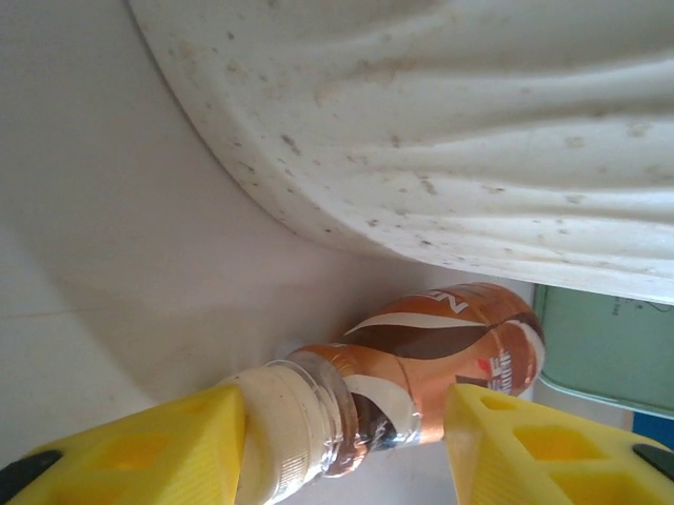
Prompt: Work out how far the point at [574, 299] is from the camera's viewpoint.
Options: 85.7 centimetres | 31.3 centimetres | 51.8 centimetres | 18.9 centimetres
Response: 51.8 centimetres

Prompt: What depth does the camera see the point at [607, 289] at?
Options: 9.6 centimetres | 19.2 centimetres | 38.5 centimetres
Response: 9.6 centimetres

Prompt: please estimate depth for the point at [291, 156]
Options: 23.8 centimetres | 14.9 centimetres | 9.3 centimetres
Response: 9.3 centimetres

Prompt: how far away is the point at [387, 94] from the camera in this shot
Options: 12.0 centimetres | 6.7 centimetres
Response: 6.7 centimetres

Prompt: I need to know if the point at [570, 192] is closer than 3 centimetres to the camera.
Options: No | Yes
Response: No

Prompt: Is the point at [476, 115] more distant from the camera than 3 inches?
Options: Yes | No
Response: No

